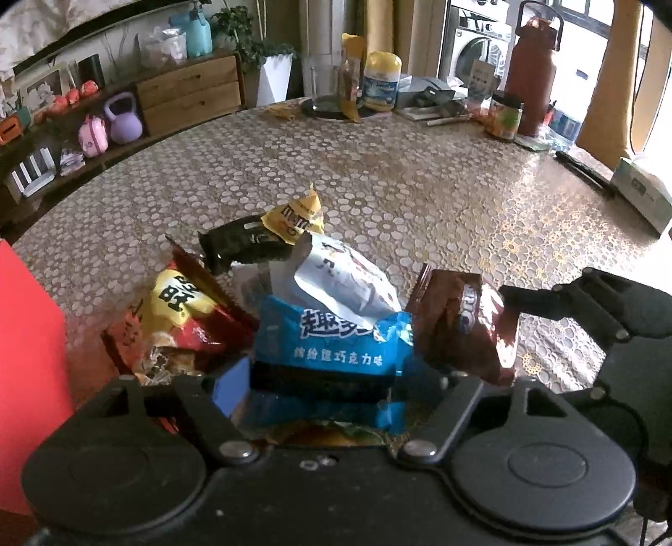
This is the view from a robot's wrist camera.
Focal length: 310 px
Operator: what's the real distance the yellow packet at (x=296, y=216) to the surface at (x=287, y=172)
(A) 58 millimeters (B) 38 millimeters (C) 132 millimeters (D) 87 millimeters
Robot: (C)
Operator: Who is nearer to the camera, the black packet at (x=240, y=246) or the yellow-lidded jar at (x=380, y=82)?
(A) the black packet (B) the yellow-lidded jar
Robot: (A)
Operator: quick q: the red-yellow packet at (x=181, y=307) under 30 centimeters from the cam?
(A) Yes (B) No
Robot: (A)
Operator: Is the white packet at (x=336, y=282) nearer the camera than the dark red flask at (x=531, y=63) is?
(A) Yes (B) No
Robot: (A)
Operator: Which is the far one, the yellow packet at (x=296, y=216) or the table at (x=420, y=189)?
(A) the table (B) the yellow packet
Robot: (A)
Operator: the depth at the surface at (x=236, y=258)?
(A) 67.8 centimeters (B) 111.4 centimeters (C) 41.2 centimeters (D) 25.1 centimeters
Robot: (D)
